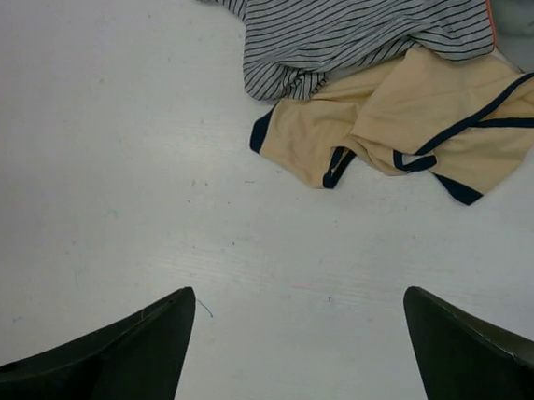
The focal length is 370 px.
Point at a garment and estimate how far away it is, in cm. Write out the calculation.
Position in the image: (308, 32)
Opposite edges: (245, 42), (494, 42)
Size in the image = 494 - 245 = 249 px
Physical size ≈ 22.2 cm
Distance from the camera = focal length × physical size / size in the image = 370 × 22.2 / 249 = 33.0 cm
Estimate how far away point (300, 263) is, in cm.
37.5
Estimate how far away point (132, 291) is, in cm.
42.0
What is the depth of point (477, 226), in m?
0.336
